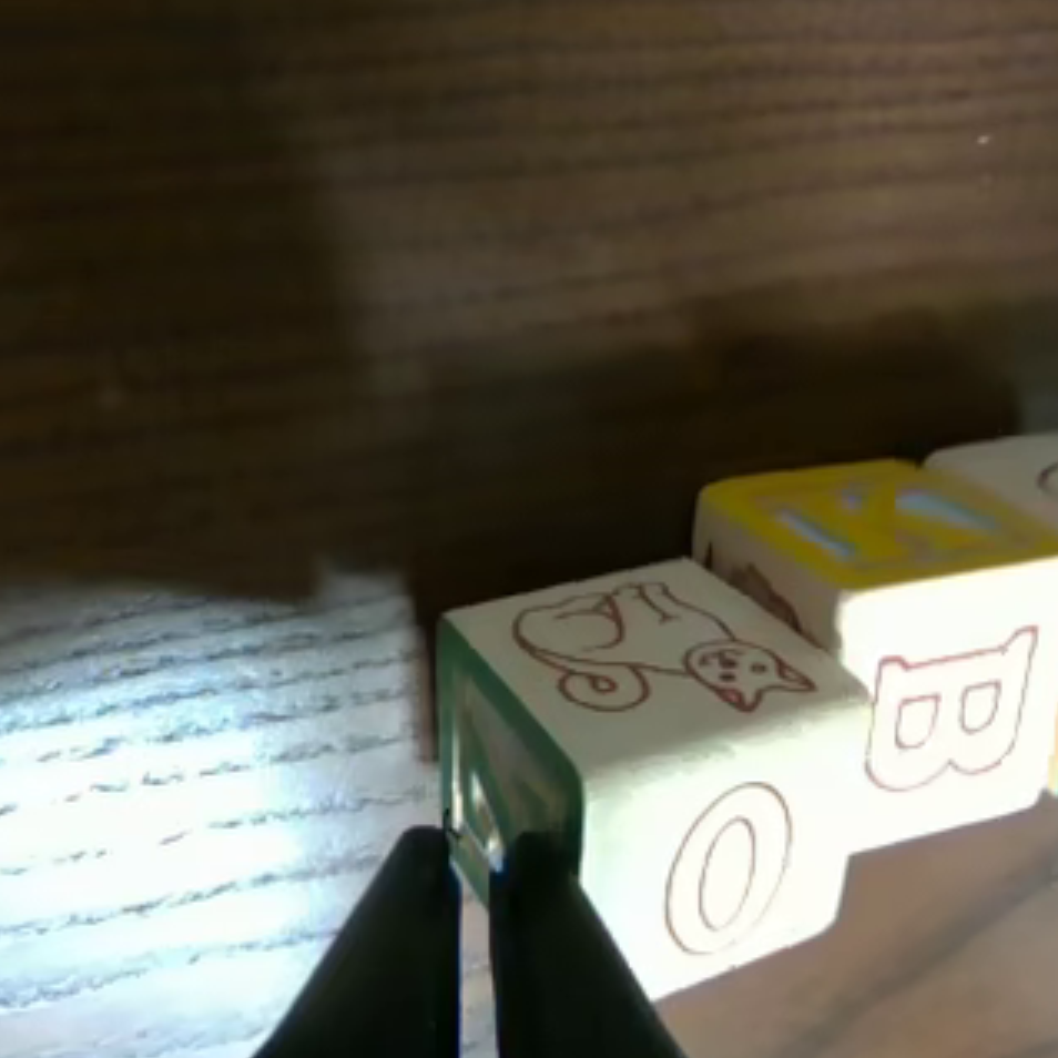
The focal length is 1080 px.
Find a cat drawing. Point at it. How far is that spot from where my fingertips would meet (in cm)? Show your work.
Where the fingertips would meet: at (464, 886), depth ≈ 9.5 cm
Cat drawing: at (627, 633), depth ≈ 10.4 cm
Forward = object depth - fingertip depth = 10.4 - 9.5 = 0.9 cm
Right of the fingertips ≈ 1.5 cm
Down from the fingertips ≈ -2.1 cm
Straight-line distance = √(forward² + right² + down²) = √(0.9² + 1.5² + (-2.1)²) = 2.7 cm
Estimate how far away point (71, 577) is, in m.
0.104
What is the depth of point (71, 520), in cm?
10.2
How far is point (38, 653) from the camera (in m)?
0.105
